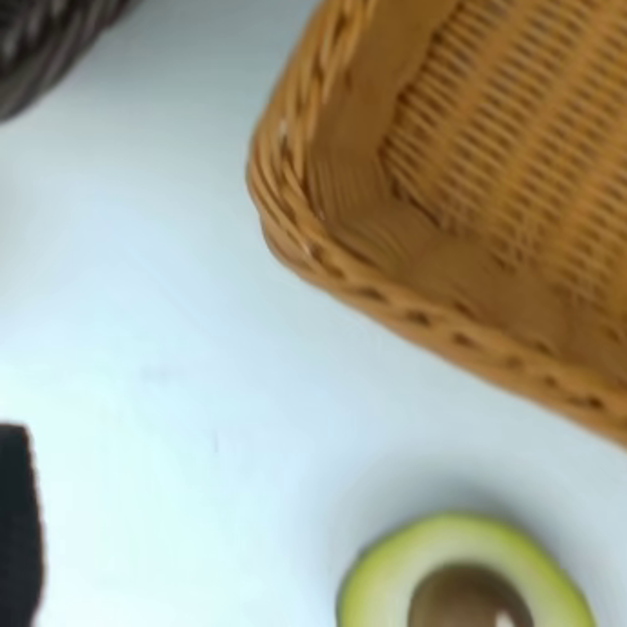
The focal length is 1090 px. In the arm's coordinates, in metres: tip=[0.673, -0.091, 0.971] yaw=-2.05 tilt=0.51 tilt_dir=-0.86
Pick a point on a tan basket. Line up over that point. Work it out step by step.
Tan basket: at (406, 282)
Where the gripper would land: (305, 352)
Offset right in the picture ≈ 0.019 m
Offset up in the picture ≈ 0.021 m
Picture right, in the arm's axes = (cos(yaw), sin(yaw)) = (cos(-2.05), sin(-2.05)) = (-0.461, -0.887)
Picture up, in the arm's axes = (-sin(yaw), cos(yaw)) = (0.887, -0.461)
Move = offset right × picture right + offset up × picture up = 0.019 × (-0.461, -0.887) + 0.021 × (0.887, -0.461) = (0.010, -0.027) m
New position = tip + move = (0.673, -0.091) + (0.010, -0.027) = (0.683, -0.118) m
Length of the move = √(0.010² + (-0.027)²) = 0.029 m
Lined up before the move (within 0.02 m)? 0.029 ≥ 0.02, so no
